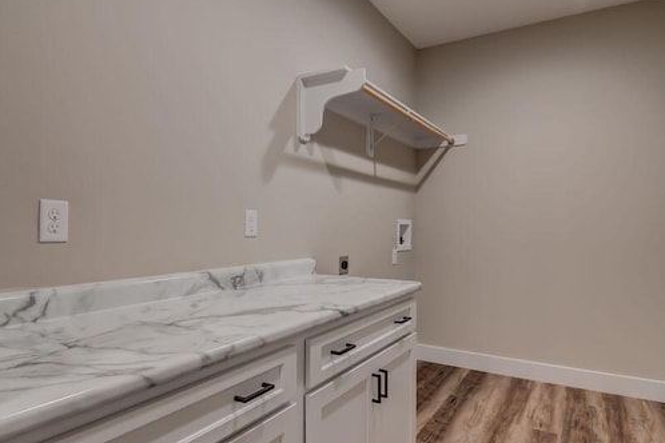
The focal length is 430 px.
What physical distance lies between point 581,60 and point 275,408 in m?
2.95

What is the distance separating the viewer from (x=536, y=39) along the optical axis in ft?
9.80

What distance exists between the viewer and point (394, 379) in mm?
1662

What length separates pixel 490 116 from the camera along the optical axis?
3.14 metres

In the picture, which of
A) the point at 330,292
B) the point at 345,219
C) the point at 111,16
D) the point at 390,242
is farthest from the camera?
the point at 390,242

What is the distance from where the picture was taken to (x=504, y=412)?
241 cm

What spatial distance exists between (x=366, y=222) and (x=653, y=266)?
1778 millimetres

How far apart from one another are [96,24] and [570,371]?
10.4 ft

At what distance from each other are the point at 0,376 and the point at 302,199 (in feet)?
4.92

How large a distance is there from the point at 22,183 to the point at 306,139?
1193 mm

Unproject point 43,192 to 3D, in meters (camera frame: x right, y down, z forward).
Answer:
(-0.75, -0.07, 1.14)

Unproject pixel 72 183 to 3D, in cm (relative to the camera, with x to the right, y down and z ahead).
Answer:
(-71, -10, 120)

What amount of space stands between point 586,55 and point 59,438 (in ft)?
10.9

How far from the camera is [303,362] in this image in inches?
45.8

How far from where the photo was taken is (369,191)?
2733 millimetres

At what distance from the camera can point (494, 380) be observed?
9.57ft

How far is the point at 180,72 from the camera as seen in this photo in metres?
1.51

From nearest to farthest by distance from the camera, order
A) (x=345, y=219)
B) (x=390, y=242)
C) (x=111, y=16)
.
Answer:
(x=111, y=16), (x=345, y=219), (x=390, y=242)

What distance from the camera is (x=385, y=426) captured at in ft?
5.25

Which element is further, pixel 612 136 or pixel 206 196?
pixel 612 136

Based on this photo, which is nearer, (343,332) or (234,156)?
(343,332)

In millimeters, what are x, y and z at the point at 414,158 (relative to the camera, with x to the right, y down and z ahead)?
(645, -495, 3391)

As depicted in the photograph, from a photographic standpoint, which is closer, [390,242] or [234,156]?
[234,156]
